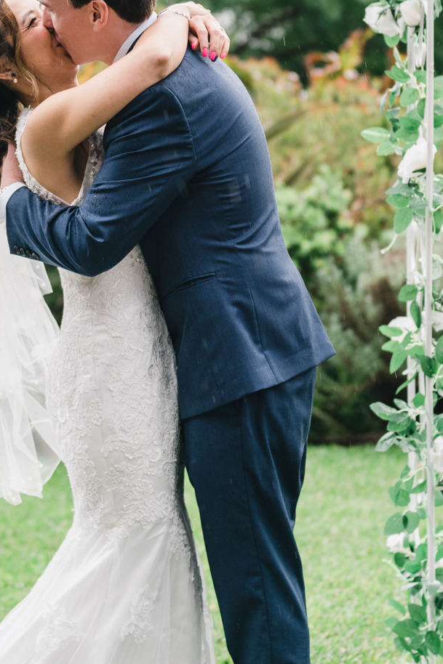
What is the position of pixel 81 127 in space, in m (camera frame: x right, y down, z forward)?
(-0.30, -0.44, 2.51)

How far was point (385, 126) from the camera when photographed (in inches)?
295

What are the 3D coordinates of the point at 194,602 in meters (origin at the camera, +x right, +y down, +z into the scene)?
(-0.07, 0.63, 2.85)

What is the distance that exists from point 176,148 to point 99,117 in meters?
0.18

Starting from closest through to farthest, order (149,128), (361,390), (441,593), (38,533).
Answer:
(149,128), (441,593), (38,533), (361,390)

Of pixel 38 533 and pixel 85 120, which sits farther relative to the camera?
pixel 38 533

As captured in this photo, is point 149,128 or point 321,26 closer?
point 149,128

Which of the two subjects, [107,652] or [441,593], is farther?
[441,593]

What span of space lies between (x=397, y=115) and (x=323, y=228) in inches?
168

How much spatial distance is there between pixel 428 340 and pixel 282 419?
2.58 ft

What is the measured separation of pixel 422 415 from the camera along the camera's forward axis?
3404mm

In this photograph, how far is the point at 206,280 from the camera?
263 cm

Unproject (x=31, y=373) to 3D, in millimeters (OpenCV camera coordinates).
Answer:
(-521, 115, 3236)

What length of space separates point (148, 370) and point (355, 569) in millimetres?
2439

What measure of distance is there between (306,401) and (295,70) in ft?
40.7

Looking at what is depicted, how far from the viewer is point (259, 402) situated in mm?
2667

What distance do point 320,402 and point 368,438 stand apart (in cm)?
36

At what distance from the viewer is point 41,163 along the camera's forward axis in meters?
2.61

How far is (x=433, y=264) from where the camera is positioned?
3309 millimetres

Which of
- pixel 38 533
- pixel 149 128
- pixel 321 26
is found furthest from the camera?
pixel 321 26

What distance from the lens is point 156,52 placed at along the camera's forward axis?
247 cm

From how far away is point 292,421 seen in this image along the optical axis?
107 inches

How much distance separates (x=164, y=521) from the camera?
2.79 m
